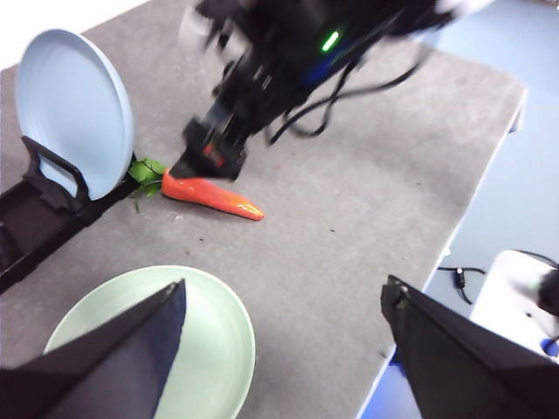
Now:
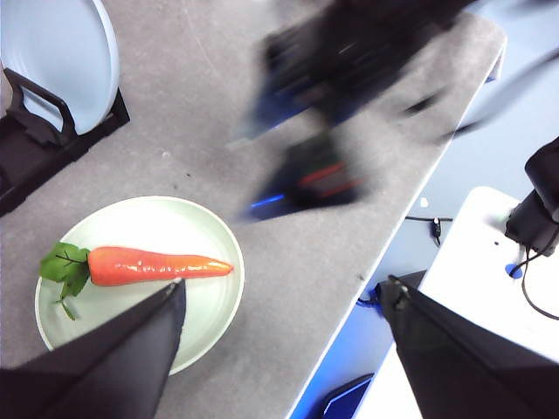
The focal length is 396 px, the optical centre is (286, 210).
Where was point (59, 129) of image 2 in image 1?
[73, 195]
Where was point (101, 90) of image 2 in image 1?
[116, 153]
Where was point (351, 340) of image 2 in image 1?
[373, 399]
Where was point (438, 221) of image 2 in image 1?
[461, 270]
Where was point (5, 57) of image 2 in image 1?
[25, 125]
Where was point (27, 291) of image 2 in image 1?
hidden
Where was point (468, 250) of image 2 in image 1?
[499, 322]
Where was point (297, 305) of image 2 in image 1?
[314, 388]
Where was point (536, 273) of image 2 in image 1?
out of view
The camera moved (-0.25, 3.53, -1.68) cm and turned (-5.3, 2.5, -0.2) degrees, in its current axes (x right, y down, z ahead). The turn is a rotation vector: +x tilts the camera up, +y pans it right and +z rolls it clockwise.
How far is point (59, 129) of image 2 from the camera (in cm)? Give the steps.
Same point in image 1: (73, 195)
Lens distortion: small
Corrected for the turn = (73, 195) rotated by (5.3, -2.5, 0.2) degrees = (48, 156)
Disparity in y = 156 - 129 = 27 px
Pixels from centre = 156 - 210 = -54 px
Depth = (focal length · move down - pixels from centre · move ahead) / disparity = (396 · 3.53 - (-54) · (-1.68)) / 27 = (1397.88 - 90.72) / 27 = 1307.16 / 27 = 48.4 cm
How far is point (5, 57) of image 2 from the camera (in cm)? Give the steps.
Same point in image 1: (25, 125)
Lens distortion: small
Corrected for the turn = (25, 125) rotated by (5.3, -2.5, 0.2) degrees = (-7, 81)
Disparity in y = 81 - 57 = 24 px
Pixels from centre = 81 - 210 = -129 px
Depth = (focal length · move down - pixels from centre · move ahead) / disparity = (396 · 3.53 - (-129) · (-1.68)) / 24 = (1397.88 - 216.72) / 24 = 1181.16 / 24 = 49.2 cm
